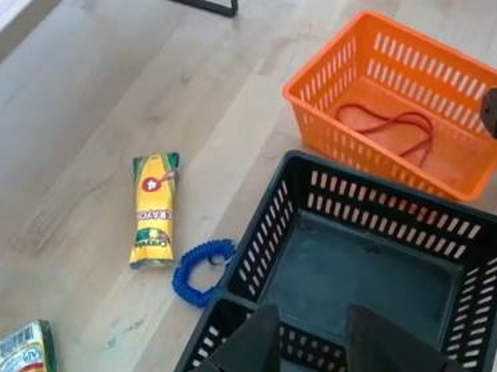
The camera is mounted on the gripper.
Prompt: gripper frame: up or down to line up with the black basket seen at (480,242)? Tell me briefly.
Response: It's down.

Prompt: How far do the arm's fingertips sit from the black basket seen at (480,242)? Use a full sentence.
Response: The fingertips are 0.214 metres from the black basket seen at (480,242).

